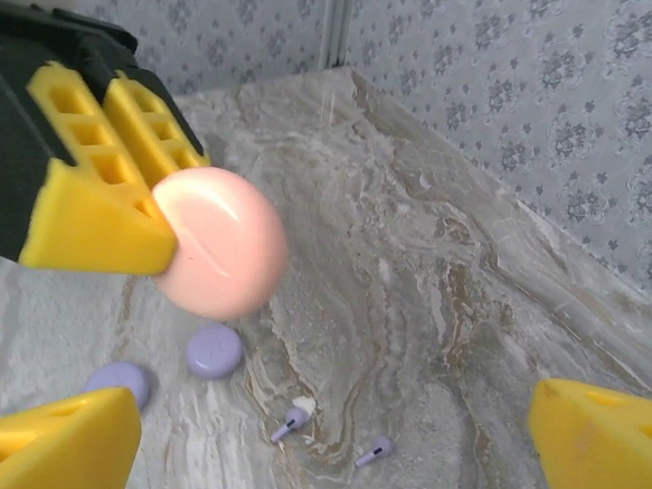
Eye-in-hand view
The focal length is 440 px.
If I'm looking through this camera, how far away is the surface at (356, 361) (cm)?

40.7 centimeters

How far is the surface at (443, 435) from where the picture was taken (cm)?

37.0 centimeters

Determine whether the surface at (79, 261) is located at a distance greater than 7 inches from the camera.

no

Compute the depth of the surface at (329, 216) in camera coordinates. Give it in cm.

53.9 centimeters

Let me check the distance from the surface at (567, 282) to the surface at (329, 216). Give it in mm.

293 millimeters

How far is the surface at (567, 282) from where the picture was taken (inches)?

20.1 inches

